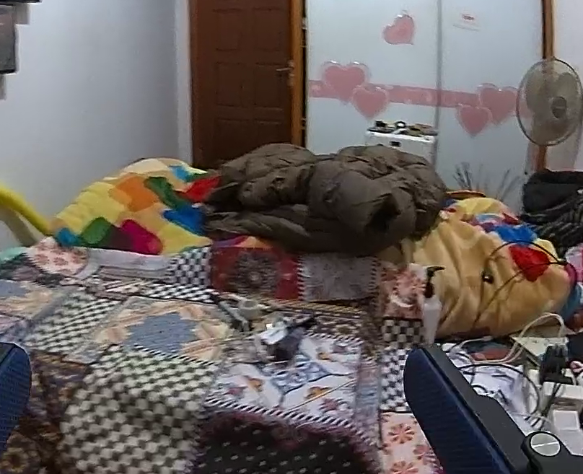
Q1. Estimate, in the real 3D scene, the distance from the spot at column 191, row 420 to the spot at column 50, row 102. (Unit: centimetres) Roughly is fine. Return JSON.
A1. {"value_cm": 178}

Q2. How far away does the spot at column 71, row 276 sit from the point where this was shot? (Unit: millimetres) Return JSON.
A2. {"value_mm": 992}

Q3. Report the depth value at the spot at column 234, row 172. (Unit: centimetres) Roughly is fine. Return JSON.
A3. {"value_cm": 116}

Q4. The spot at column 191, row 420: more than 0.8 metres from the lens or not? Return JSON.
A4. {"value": false}

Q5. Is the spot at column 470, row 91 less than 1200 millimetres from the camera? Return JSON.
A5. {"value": false}

